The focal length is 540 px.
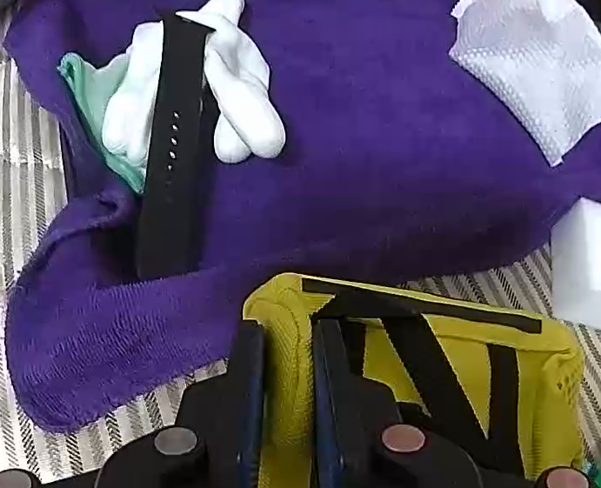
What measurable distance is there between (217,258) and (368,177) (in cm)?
8.3

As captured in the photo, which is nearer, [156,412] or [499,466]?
[499,466]

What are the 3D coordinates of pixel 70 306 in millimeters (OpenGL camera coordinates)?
(-71, -20, -155)

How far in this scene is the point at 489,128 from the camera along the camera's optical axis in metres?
0.279

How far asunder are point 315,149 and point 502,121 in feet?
0.383

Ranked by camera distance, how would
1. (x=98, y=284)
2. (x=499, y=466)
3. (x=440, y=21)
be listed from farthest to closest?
(x=440, y=21) > (x=98, y=284) > (x=499, y=466)

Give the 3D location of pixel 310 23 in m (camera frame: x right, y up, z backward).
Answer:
(0.007, 0.132, -0.303)

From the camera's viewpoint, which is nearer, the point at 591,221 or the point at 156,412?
the point at 156,412

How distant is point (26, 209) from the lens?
213 millimetres

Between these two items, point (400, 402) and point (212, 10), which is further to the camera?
point (212, 10)

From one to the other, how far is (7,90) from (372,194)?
0.198 m

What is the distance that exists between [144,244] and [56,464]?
0.086 m

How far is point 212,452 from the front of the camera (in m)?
0.080

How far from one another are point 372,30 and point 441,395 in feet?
0.833

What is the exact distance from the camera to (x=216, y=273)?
17.1cm

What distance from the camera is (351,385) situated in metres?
0.096

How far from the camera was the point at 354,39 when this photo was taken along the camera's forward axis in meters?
0.302

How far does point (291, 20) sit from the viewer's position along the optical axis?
302 mm

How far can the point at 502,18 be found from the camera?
269 mm

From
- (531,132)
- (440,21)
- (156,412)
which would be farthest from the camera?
(440,21)

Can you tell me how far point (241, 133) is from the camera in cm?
21.5

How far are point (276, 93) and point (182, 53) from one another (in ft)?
0.196

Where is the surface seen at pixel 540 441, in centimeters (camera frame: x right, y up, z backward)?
(6.1, -5.1, -12.1)
